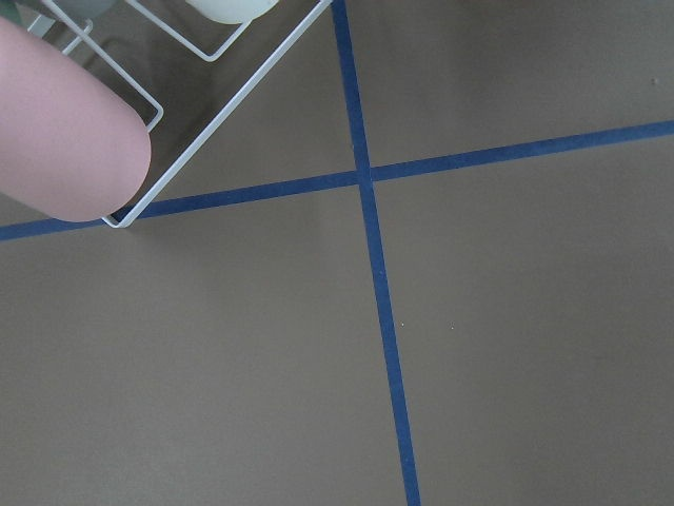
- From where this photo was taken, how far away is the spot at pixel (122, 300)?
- 34.5 cm
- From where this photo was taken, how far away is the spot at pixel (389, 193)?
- 33.9 cm
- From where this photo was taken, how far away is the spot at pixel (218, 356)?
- 34.8 cm
